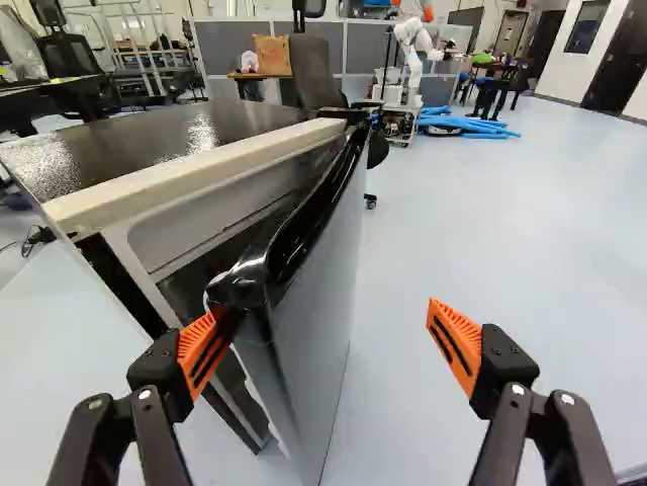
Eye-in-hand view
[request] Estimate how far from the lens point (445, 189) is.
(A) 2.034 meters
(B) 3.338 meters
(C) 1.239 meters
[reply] (A) 2.034 meters
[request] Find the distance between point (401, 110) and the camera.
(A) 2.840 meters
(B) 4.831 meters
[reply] (A) 2.840 meters
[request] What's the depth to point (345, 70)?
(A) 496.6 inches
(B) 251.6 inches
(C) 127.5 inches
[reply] (C) 127.5 inches
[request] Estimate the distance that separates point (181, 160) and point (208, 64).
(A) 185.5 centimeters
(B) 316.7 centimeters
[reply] (B) 316.7 centimeters
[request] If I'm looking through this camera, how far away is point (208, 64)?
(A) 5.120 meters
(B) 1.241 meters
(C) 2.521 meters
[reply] (C) 2.521 meters
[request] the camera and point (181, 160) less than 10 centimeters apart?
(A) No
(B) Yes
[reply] (A) No
